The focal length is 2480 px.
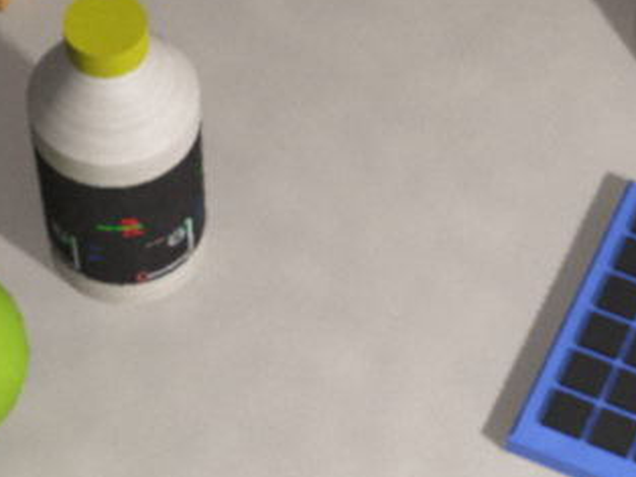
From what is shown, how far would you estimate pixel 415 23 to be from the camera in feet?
3.46

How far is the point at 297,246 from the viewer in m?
0.99

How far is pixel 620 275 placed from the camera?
97.1cm

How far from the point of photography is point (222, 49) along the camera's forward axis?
1046 mm

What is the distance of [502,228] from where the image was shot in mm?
999

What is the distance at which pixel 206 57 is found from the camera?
1.04 meters
